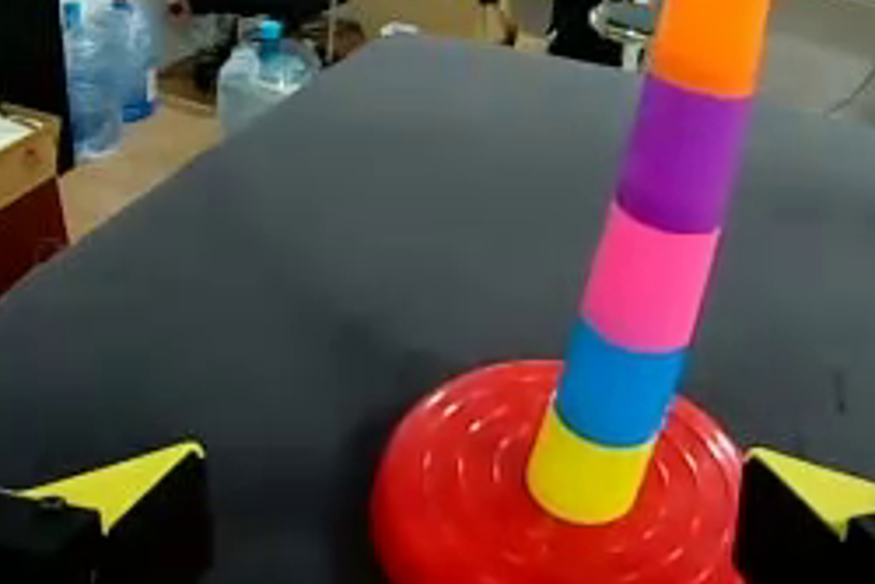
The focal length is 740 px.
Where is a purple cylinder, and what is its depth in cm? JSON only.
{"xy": [684, 152], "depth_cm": 22.0}
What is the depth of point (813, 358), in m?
0.441
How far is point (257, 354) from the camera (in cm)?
38.4
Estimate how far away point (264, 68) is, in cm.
203.1
